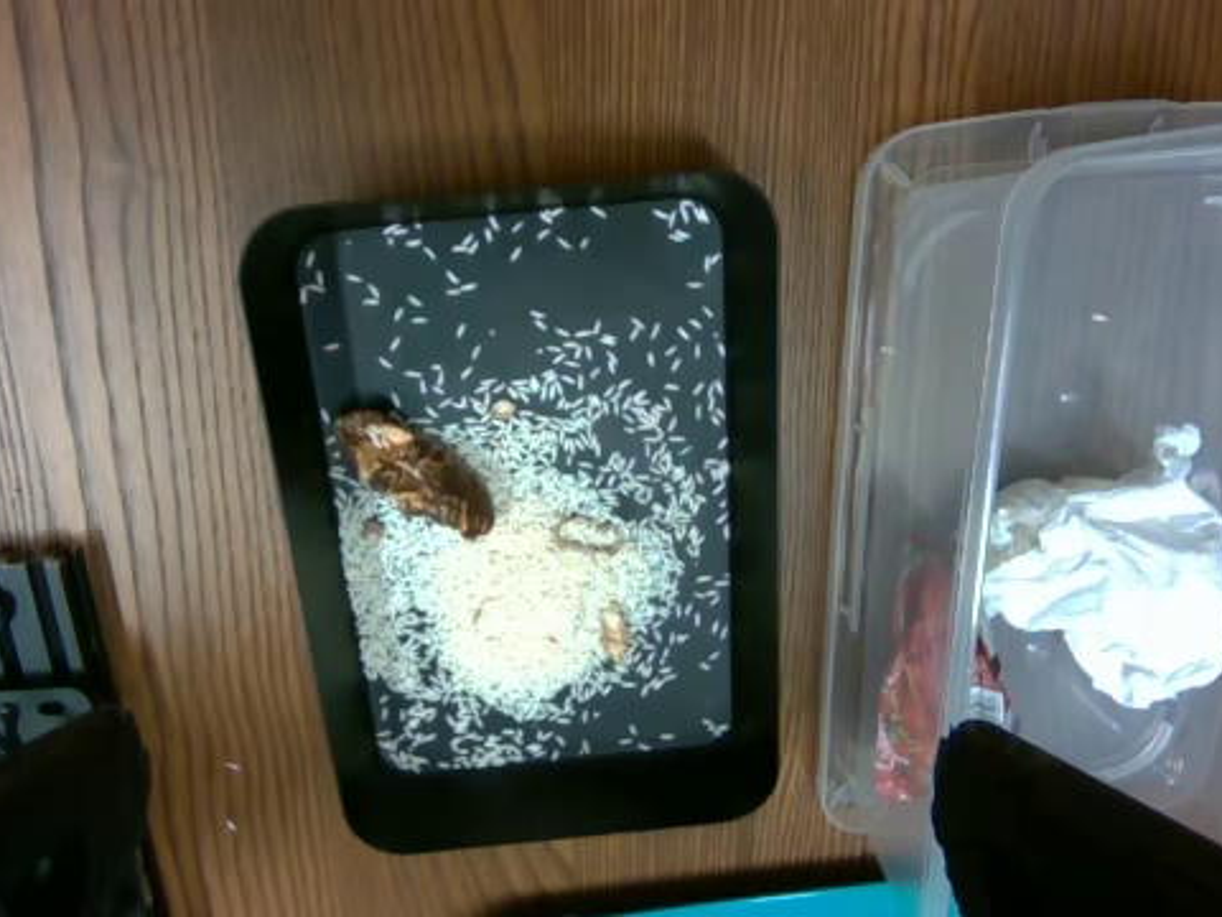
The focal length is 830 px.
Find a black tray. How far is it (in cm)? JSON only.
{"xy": [596, 793], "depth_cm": 39.2}
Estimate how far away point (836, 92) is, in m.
0.309
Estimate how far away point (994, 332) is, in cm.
23.8
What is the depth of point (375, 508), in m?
0.346
